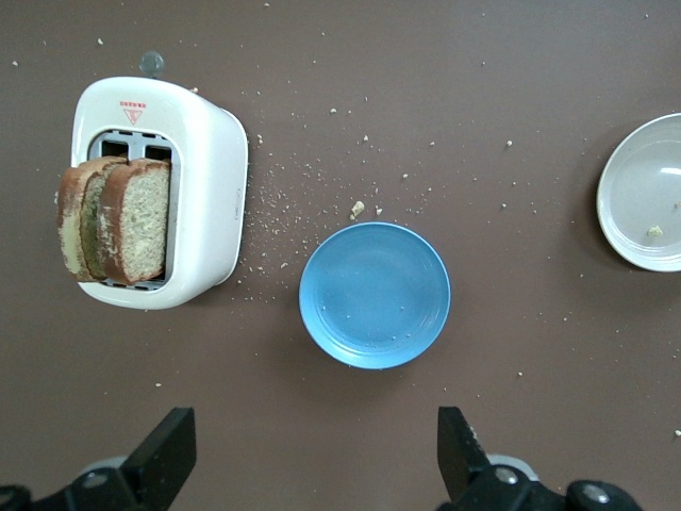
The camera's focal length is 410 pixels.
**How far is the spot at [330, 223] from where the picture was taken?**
Approx. 55.0 centimeters.

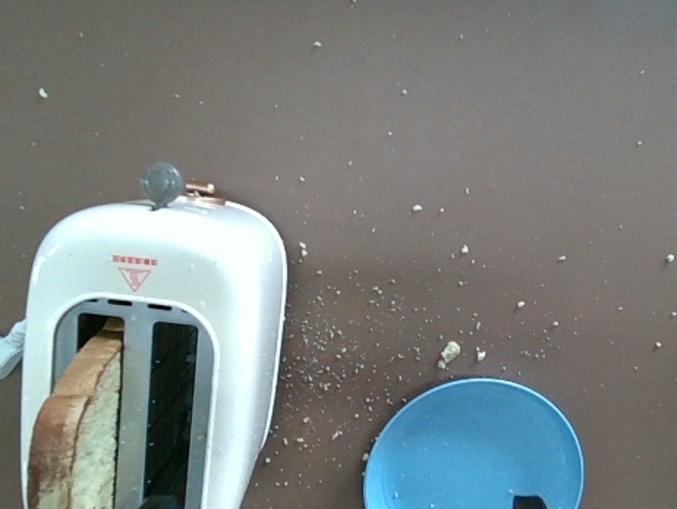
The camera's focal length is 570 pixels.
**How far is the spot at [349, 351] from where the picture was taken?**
Approx. 49.1 centimeters.

